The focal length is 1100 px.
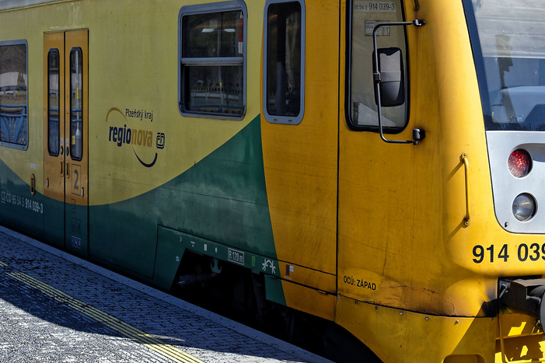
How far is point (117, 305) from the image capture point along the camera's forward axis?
8.99 metres

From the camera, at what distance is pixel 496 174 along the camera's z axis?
609 cm

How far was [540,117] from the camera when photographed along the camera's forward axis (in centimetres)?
616

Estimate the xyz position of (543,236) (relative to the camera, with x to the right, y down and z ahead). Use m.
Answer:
(1.54, 0.31, 6.19)

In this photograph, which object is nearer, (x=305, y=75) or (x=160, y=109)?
(x=305, y=75)

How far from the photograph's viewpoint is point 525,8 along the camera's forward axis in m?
6.26

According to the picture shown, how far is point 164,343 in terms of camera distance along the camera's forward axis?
775 cm

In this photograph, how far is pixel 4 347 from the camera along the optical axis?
769 cm

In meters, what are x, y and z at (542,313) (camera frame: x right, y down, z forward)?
(1.46, 0.71, 5.86)

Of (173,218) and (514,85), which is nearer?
(514,85)

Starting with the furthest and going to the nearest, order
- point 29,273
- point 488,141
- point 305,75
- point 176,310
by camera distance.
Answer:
point 29,273, point 176,310, point 305,75, point 488,141

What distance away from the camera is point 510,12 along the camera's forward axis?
6237mm

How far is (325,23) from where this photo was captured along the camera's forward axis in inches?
276

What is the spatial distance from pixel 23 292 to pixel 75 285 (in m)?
0.47

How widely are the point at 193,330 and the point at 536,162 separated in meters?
3.09

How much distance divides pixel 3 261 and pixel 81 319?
9.29 ft

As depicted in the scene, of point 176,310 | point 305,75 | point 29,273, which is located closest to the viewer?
point 305,75

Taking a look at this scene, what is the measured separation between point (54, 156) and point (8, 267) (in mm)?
1682

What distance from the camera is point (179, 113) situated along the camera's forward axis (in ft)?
29.6

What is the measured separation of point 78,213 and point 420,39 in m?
6.06

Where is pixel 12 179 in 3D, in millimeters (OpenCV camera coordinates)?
(-3127, -26, 13489)

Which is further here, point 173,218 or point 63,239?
point 63,239

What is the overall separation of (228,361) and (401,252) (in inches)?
60.2
